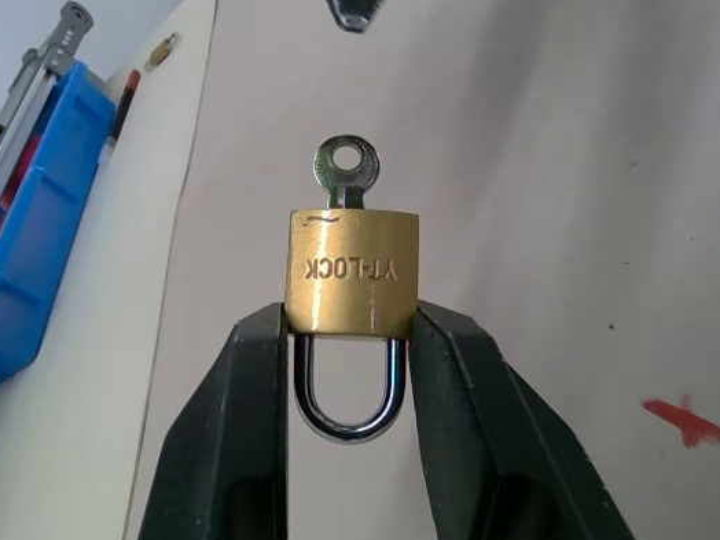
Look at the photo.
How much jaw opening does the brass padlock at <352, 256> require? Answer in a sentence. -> The span of the brass padlock at <352, 256> from edge to edge is 2.4 cm.
